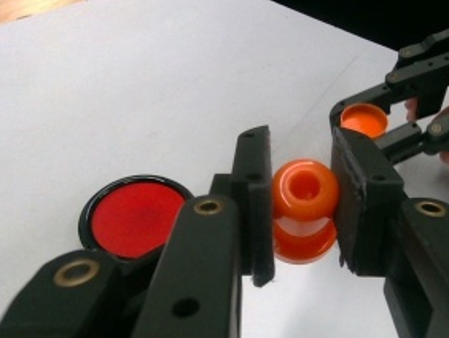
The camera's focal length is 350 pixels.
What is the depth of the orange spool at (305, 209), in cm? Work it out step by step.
Actual span: about 3.1 cm
Edges: (305, 160), (305, 262)
Span in the image = 262 - 160 = 102 px
Distance = focal length * actual span / span in the image = 350 * 3.1 / 102 = 10.6 cm
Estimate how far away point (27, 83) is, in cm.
28.0
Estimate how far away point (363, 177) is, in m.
0.082
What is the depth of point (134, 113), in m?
0.281
